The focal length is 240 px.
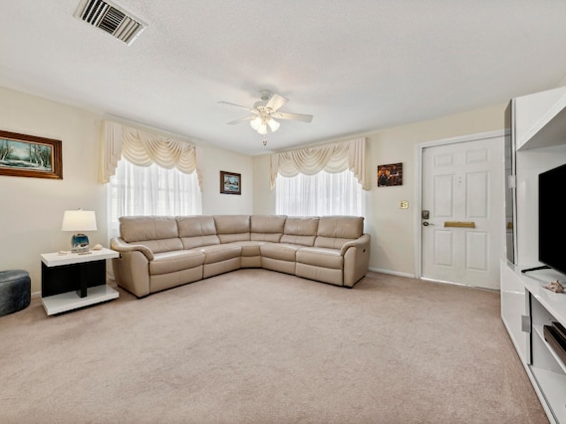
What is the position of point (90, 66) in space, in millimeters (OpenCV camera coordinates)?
(-1848, -1395, 2206)

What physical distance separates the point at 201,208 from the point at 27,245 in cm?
251

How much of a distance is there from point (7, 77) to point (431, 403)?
464cm

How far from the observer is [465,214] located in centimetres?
343

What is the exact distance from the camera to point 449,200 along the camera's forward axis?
3546 millimetres

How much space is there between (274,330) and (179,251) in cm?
227

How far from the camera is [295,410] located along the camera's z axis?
4.24ft

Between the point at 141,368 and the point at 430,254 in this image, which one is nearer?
the point at 141,368

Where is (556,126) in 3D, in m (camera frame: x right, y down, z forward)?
(1.67, -0.52, 1.50)

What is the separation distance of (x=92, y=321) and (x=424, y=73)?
4.08 m

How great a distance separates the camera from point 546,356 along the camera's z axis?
1535 mm

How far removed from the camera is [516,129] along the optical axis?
2.01 m

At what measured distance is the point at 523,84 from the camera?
260 centimetres

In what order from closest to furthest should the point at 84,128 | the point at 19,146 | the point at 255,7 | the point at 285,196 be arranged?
1. the point at 255,7
2. the point at 19,146
3. the point at 84,128
4. the point at 285,196

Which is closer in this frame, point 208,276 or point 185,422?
point 185,422

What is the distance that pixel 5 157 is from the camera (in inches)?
104

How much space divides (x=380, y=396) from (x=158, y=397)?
4.25ft

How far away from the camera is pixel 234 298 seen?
2927 millimetres

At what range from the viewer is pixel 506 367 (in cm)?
166

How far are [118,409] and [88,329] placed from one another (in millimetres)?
1202

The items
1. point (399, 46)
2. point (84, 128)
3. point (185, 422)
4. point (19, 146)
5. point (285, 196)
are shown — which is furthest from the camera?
point (285, 196)

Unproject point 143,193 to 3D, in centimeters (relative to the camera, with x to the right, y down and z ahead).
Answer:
(-235, -31, 391)

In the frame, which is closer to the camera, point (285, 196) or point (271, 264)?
point (271, 264)
